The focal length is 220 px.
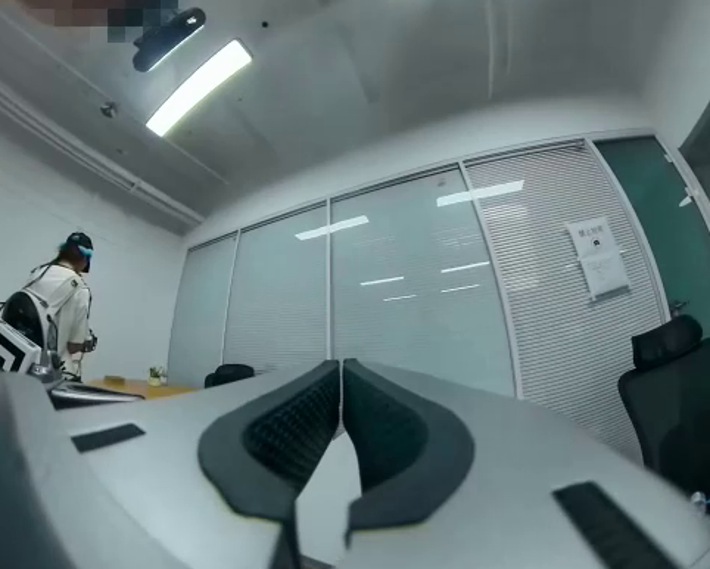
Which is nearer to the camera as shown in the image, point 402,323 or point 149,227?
point 402,323

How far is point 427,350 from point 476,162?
137.1cm

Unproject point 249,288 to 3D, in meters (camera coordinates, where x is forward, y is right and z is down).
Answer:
(1.910, -0.954, 0.050)

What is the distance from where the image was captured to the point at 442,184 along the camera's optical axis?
4.852 ft

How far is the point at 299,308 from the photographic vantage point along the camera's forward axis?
1.662 metres

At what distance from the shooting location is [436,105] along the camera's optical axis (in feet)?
5.495

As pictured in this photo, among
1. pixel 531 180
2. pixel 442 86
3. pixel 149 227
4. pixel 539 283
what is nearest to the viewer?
pixel 539 283

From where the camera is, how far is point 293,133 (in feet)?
7.600

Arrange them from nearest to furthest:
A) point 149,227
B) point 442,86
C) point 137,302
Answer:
1. point 442,86
2. point 137,302
3. point 149,227

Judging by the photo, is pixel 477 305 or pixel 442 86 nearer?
pixel 477 305

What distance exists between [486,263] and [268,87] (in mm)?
2678

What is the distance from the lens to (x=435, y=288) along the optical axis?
1.338 metres

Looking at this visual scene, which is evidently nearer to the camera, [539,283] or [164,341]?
[539,283]

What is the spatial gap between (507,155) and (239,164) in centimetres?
318.9

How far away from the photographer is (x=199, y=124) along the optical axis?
199.8 cm

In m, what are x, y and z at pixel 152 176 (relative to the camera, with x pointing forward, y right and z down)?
(2.067, -2.687, -1.356)

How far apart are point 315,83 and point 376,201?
1583mm

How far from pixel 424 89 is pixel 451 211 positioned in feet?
5.191

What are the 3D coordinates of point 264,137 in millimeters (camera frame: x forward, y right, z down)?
(2327, -1149, -1848)

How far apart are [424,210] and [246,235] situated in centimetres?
175.7

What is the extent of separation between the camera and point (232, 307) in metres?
1.938

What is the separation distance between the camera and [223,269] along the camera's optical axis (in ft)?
6.997

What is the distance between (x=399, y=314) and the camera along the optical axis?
1.382m
